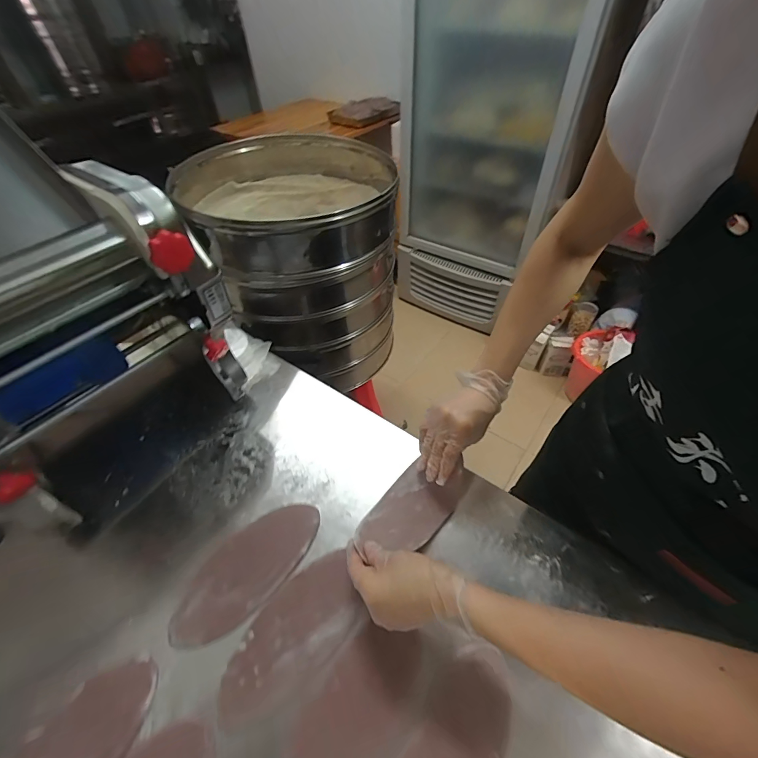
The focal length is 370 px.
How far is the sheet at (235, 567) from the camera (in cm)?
46.9
